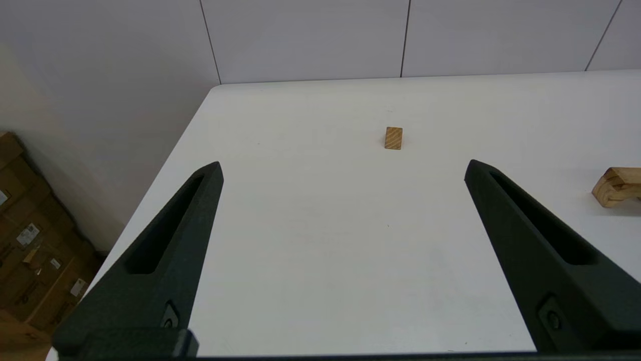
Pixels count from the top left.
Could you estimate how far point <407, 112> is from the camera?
0.593 m
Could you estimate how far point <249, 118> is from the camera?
0.592 m
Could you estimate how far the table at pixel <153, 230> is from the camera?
0.083 m
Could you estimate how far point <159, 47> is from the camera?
0.667 m
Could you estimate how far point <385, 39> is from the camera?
0.654 m
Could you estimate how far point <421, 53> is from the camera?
0.673 m
